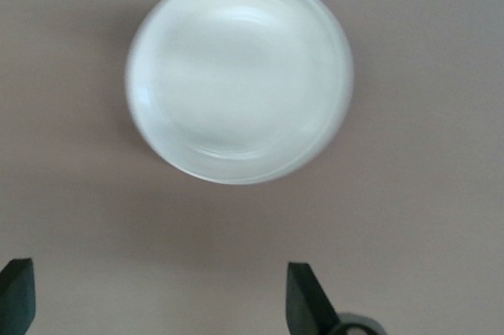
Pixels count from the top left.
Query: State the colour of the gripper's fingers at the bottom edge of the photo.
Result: The gripper's fingers are a very dark, nearly black colour.
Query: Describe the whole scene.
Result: A round, whitish dish sits on a plain, greyish-beige surface, slightly blurred and cut off by the top edge of the photo. Two dark gripper fingers poke in from the bottom edge. Nothing else is on the visible part of the surface.
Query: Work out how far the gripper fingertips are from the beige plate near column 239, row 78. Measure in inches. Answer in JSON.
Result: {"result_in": 10.4}
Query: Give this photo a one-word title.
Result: Dish
